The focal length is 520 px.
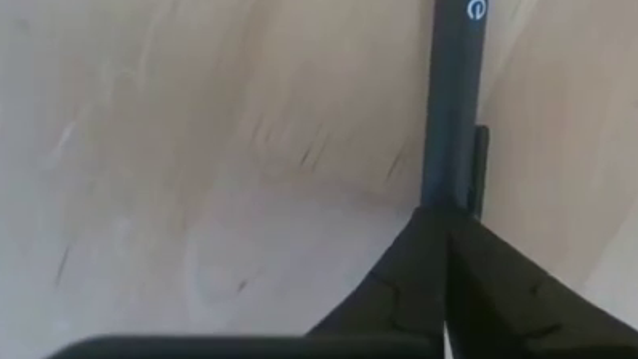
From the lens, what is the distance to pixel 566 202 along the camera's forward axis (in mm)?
111

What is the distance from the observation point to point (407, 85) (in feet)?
0.327

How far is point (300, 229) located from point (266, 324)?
0.025 m

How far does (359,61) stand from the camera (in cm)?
9.8

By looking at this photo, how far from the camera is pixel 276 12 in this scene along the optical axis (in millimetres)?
94

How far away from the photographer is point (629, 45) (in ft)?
0.319

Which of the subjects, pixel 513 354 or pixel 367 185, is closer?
pixel 513 354

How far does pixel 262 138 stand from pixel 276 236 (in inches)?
0.85

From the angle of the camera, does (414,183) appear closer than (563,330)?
No

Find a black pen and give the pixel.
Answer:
[451, 63]

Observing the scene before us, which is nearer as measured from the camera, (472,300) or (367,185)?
(472,300)

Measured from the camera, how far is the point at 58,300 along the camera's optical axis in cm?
11.5

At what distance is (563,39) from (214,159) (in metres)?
0.073

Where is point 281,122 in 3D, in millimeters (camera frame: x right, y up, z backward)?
(-7, 11, -102)

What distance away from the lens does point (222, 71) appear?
0.321 ft

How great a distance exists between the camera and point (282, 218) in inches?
4.32

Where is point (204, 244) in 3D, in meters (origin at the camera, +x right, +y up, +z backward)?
(-0.023, -0.013, -0.111)

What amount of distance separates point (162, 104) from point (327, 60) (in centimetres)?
3.2
